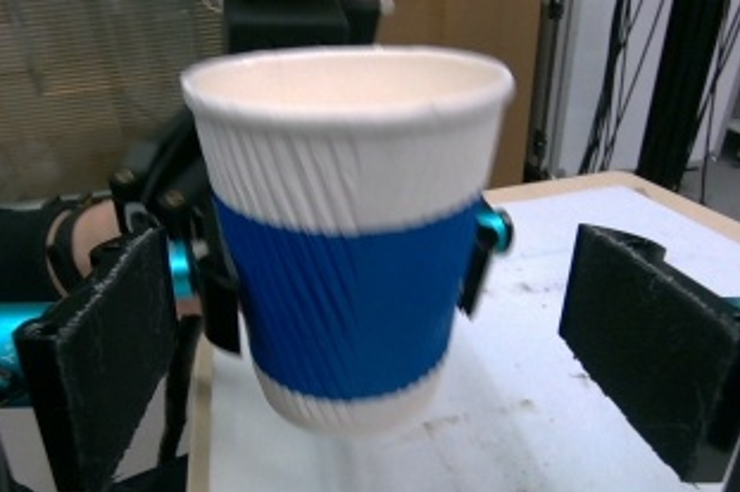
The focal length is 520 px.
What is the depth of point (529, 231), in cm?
55.8
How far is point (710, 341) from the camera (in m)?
0.073
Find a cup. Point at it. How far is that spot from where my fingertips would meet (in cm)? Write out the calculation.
Where the fingertips would meet: pixel (368, 314), depth ≈ 11.2 cm
Cup: pixel (348, 131), depth ≈ 9.8 cm
Ahead = object depth - fingertip depth = 9.8 - 11.2 = -1.4 cm
Right of the fingertips ≈ -0.5 cm
Down from the fingertips ≈ -3.6 cm
Distance = sqrt(ahead^2 + right^2 + down^2) = sqrt((-1.4)^2 + (-0.5)^2 + (-3.6)^2) = 3.9 cm
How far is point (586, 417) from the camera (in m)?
0.328
